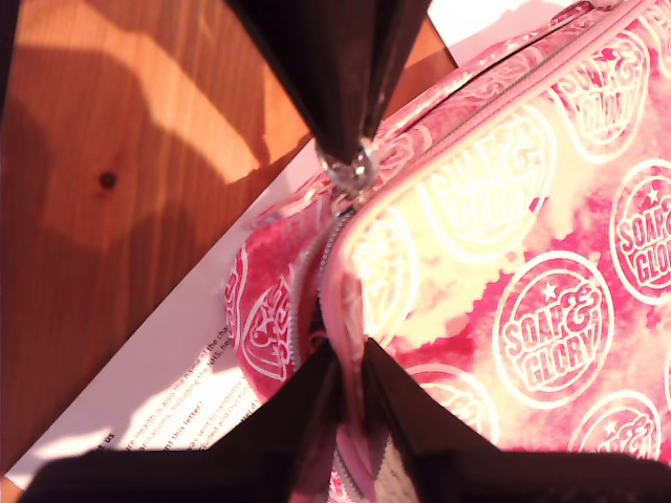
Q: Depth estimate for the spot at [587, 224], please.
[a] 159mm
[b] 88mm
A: a
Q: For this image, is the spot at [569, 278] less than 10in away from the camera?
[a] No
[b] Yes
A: b
